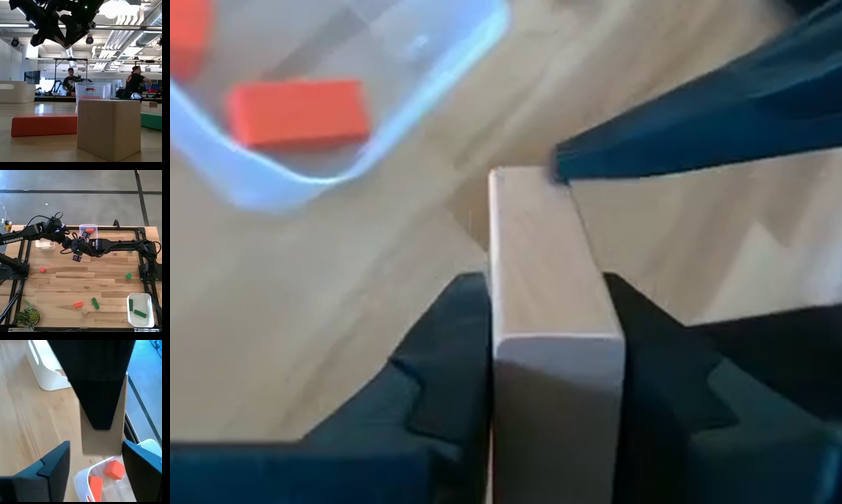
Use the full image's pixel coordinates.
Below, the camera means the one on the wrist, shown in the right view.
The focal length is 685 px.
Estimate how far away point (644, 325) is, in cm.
8.6
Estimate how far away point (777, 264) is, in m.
0.47
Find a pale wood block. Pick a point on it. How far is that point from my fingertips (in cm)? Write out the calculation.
Where the fingertips would meet: pixel (539, 311), depth ≈ 11.0 cm
Pale wood block: pixel (550, 357), depth ≈ 7.7 cm
Ahead = object depth − fingertip depth = 7.7 − 11.0 = -3.3 cm
Right of the fingertips ≈ -0.2 cm
Down from the fingertips ≈ -0.1 cm
Total distance = √(ahead² + right² + down²) = √((-3.3)² + (-0.2)² + (-0.1)²) = 3.3 cm
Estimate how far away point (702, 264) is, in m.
0.43
